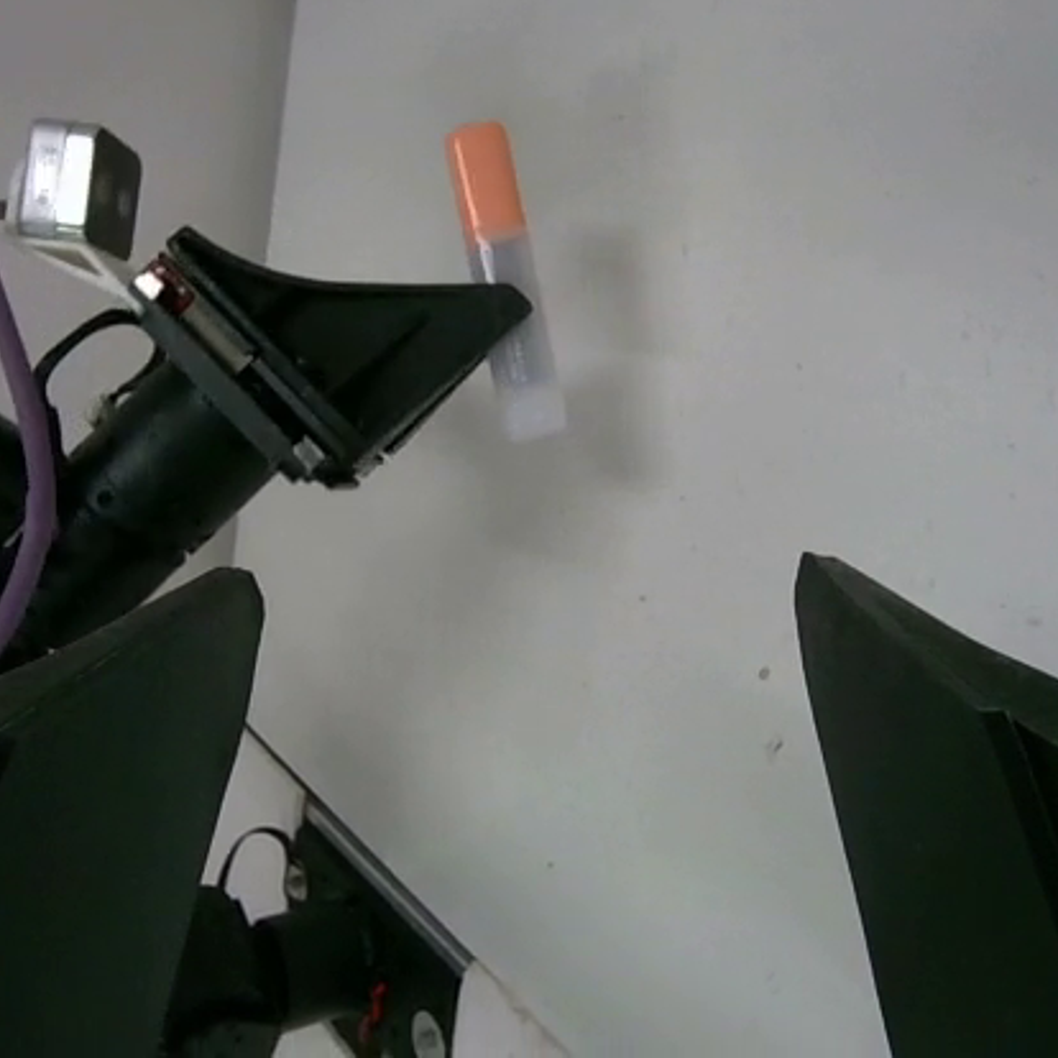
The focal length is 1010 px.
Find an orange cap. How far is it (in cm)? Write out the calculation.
Location: (481, 149)
Edges: (473, 124), (497, 239)
Span in the image = √((497 − 473)² + (239 − 124)²) = 117 px
Actual span ≈ 4.3 cm
Distance from the camera = focal length × actual span / span in the image = 1010 × 4.3 / 117 = 37.1 cm
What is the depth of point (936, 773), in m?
0.10
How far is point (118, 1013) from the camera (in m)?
0.10
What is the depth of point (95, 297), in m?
0.74
